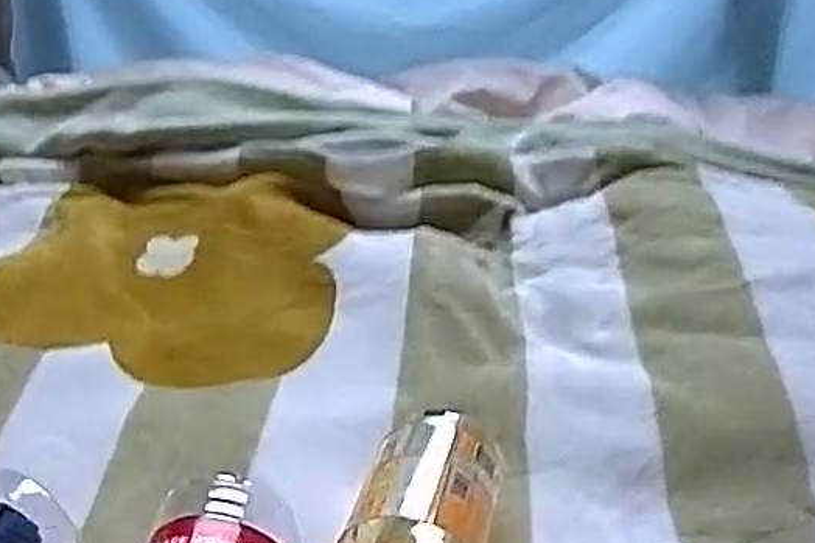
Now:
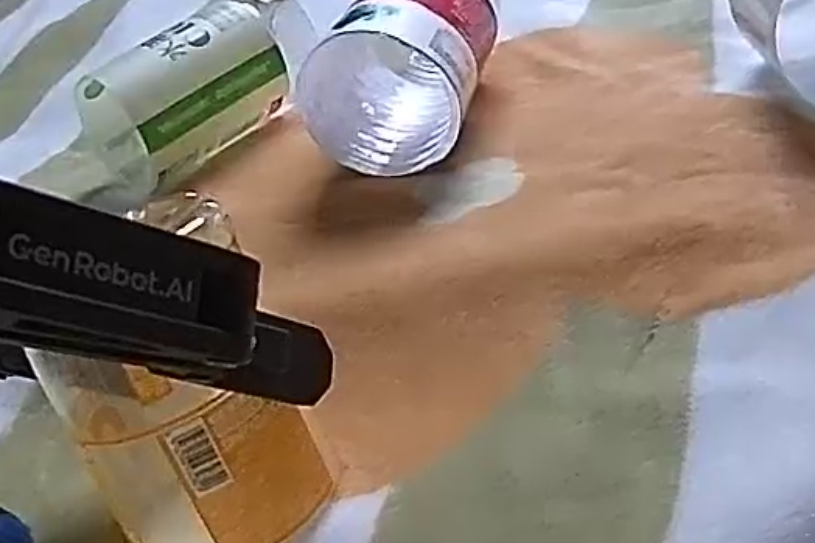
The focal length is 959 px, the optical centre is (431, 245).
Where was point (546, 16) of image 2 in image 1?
[339, 520]
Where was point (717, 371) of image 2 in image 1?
out of view
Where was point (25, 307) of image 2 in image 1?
moved
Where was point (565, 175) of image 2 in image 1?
out of view
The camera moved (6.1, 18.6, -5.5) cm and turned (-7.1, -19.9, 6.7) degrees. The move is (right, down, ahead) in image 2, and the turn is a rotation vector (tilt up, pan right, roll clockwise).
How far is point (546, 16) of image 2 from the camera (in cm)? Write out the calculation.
In image 1: (339, 520)
Lens distortion: too large to triangulate
Estimated depth ≈ 48.5 cm
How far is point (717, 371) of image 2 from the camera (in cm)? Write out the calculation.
In image 1: out of view, so can't triangulate
Estimated depth ≈ 22.5 cm
